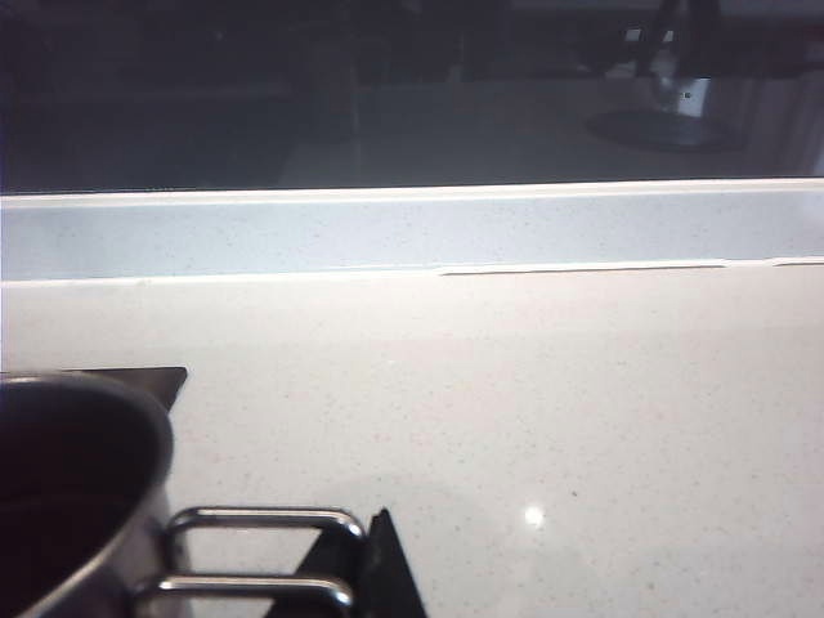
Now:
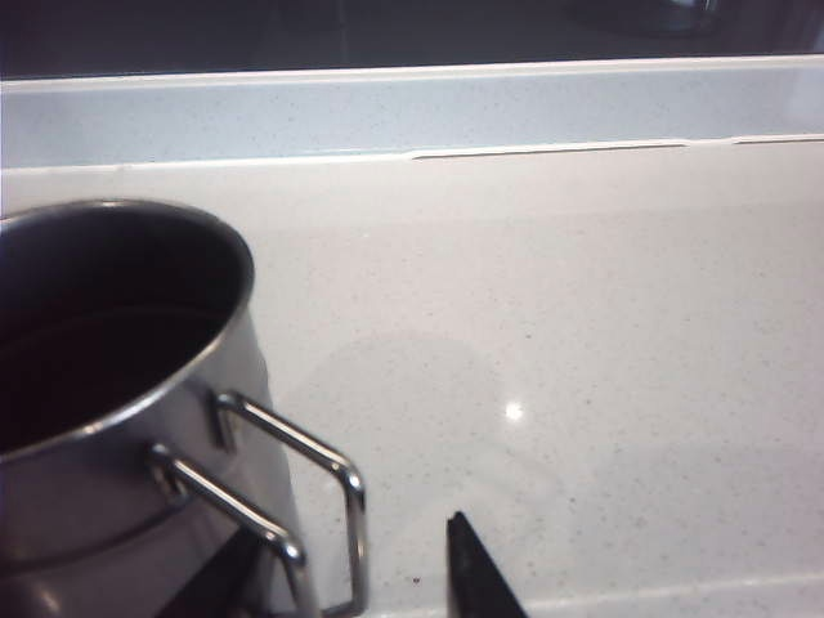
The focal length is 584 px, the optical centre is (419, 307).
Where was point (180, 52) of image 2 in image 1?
[211, 170]
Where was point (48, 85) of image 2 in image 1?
[74, 200]
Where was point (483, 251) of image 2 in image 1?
[518, 383]
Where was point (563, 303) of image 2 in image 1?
[612, 449]
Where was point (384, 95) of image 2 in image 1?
[412, 214]
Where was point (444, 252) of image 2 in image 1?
[476, 384]
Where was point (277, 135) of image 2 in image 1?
[302, 252]
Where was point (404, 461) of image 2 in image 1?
out of view
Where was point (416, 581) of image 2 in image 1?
out of view
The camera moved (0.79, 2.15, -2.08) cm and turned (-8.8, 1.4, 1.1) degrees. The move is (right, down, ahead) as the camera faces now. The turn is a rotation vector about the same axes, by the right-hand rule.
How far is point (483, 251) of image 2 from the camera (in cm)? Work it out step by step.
In image 1: (518, 383)
Lens distortion: small
With the camera's turn undone = (518, 383) rotated by (8.8, -1.4, -1.1) degrees = (503, 291)
Parallax in y = 291 - 251 = 40 px
Pixels from centre = 291 - 307 = -16 px
Depth = (focal length × move down - pixels from centre × move ahead) / parallax = (584 × 2.15 - (-16) × (-2.08)) / 40 = (1255.6 - 33.28) / 40 = 1222.32 / 40 = 30.6 cm
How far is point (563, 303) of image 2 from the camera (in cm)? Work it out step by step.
In image 1: (612, 449)
Lens distortion: small
With the camera's turn undone = (612, 449) rotated by (8.8, -1.4, -1.1) degrees = (594, 353)
Parallax in y = 353 - 303 = 50 px
Pixels from centre = 353 - 307 = 46 px
Depth = (focal length × move down - pixels from centre × move ahead) / parallax = (584 × 2.15 - 46 × (-2.08)) / 50 = (1255.6 - (-95.68)) / 50 = 1351.28 / 50 = 27.0 cm
